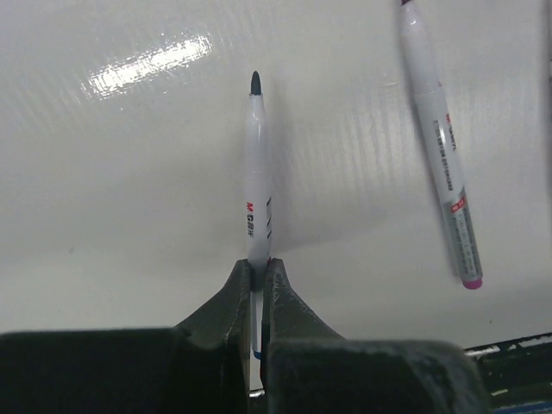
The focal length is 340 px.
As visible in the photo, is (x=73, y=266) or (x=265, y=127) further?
(x=73, y=266)

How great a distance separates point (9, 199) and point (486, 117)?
0.201m

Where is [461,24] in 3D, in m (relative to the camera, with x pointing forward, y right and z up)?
(0.113, 0.062, 0.063)

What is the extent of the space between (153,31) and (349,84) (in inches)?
2.80

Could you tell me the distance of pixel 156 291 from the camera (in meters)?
0.170

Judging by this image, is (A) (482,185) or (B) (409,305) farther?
(B) (409,305)

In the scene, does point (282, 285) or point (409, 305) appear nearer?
point (282, 285)

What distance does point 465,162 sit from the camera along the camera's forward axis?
137mm

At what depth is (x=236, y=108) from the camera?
0.416ft

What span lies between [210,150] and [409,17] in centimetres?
8.5

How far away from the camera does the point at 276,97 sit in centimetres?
12.5

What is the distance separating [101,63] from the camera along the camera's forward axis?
11.9 cm

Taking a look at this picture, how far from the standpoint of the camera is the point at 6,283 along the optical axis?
16.8 cm

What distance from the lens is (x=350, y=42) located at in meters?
0.116

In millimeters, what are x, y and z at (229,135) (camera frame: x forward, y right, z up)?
(132, -20, 29)

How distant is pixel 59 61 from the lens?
4.67 inches

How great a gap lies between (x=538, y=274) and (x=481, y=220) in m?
0.050
